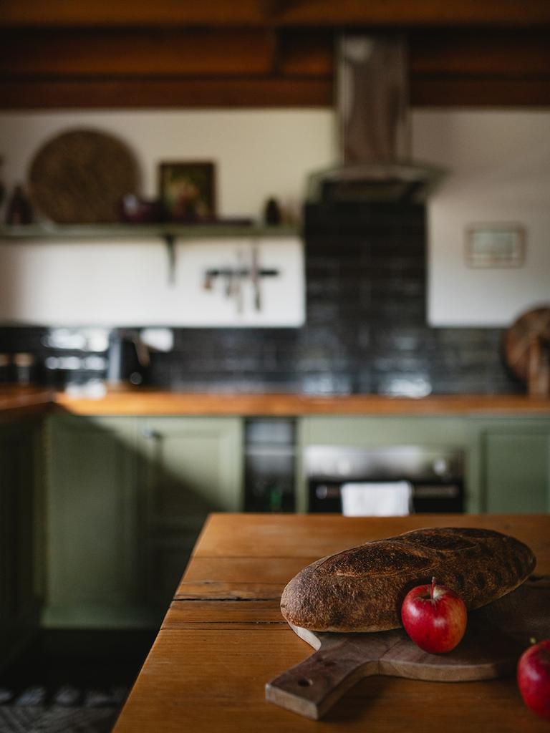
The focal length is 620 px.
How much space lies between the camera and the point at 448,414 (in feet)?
8.73

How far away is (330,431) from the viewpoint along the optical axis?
106 inches

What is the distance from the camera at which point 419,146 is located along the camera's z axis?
3428 millimetres

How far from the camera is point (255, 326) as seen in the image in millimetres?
3438

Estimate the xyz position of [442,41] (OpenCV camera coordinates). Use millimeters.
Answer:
(915, -1781, 3377)

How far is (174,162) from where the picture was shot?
342 cm

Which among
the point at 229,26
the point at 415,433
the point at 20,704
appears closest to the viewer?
the point at 20,704

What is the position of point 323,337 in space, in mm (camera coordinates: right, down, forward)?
(268, -161, 3416)

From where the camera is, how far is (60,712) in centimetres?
209

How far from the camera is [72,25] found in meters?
3.02

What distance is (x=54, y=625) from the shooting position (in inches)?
107

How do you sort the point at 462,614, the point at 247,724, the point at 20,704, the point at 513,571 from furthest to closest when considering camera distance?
the point at 20,704 > the point at 513,571 > the point at 462,614 > the point at 247,724

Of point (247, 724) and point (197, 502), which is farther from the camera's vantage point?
point (197, 502)

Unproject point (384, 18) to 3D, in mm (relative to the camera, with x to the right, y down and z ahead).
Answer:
(521, -1650, 2922)

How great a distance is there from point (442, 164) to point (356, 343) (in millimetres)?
1103

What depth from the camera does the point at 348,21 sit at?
2939mm

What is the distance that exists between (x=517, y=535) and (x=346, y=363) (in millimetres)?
2270

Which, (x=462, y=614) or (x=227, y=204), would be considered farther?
(x=227, y=204)

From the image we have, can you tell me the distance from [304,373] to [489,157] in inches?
62.3

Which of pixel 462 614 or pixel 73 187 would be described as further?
pixel 73 187

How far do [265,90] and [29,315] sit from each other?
5.96ft

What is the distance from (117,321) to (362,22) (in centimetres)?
197

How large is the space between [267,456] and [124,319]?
1.26m
